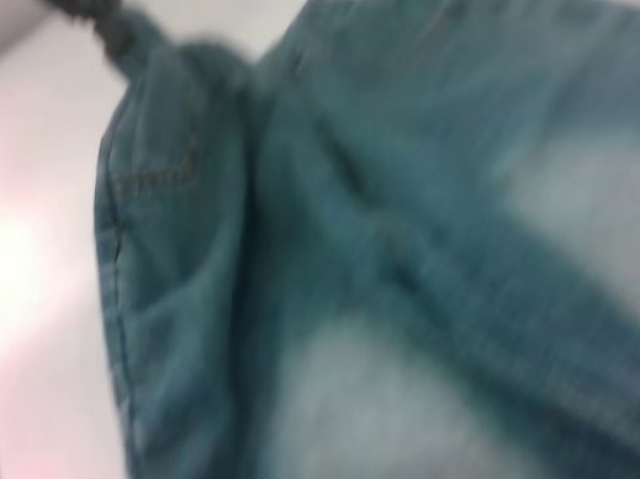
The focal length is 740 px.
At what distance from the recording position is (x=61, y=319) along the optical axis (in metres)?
0.504

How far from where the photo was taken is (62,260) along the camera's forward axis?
55.1 cm

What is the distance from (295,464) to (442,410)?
2.78 inches

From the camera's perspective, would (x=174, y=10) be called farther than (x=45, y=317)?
Yes

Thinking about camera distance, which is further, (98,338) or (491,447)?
(98,338)

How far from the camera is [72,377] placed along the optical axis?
0.461m

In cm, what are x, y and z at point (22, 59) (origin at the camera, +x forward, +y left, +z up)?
(85.0, 33.6, 20.4)

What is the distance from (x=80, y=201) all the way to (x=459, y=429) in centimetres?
38.8

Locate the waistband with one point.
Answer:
(169,58)

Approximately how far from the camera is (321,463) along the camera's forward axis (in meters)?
0.331

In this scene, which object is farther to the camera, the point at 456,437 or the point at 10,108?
the point at 10,108

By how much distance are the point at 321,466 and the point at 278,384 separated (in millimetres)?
53

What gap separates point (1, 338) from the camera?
520 millimetres

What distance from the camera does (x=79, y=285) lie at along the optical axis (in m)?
0.520

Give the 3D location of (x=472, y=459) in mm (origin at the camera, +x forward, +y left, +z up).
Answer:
(301, -61, -88)

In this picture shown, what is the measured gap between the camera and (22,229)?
0.606 m

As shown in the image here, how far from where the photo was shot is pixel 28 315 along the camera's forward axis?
0.524 meters

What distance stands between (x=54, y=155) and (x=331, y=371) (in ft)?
1.353
